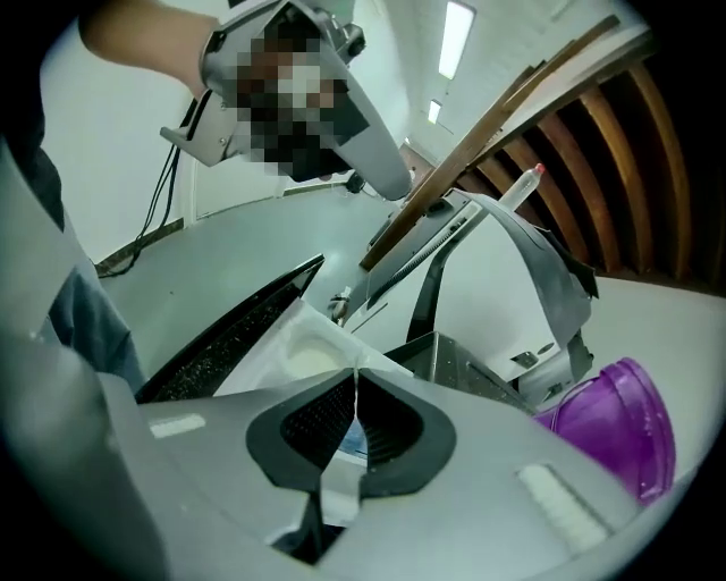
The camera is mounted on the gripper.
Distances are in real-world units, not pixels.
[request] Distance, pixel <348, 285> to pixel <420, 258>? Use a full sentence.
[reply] The direct distance between pixel <348, 285> and pixel <420, 258> works out to 100.7 cm.
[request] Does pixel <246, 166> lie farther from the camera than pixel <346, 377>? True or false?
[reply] True.
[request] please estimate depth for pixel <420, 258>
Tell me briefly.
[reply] Looking through the camera, pixel <420, 258> is about 55.3 cm away.
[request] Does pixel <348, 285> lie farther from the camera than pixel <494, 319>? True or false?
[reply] True.
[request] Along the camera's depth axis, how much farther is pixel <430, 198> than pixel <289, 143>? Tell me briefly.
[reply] Relative to pixel <289, 143>, pixel <430, 198> is further back by 109.6 cm.
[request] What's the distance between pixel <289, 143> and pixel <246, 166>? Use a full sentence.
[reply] A straight line from pixel <289, 143> to pixel <246, 166> would be 167.1 cm long.
